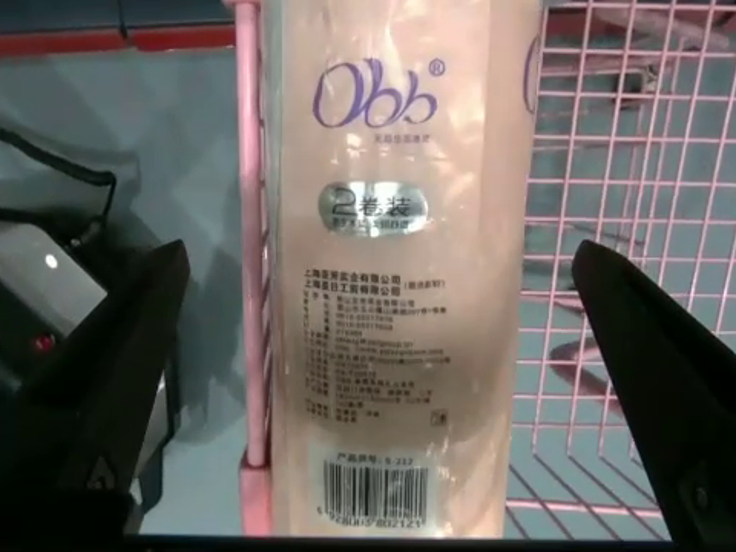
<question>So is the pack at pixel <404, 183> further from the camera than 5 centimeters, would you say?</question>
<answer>yes</answer>
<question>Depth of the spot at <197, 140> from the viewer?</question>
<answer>about 80.6 centimeters</answer>
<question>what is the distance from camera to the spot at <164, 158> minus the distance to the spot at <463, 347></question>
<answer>about 67.8 centimeters</answer>
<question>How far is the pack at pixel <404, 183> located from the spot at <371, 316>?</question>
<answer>about 3.5 centimeters</answer>
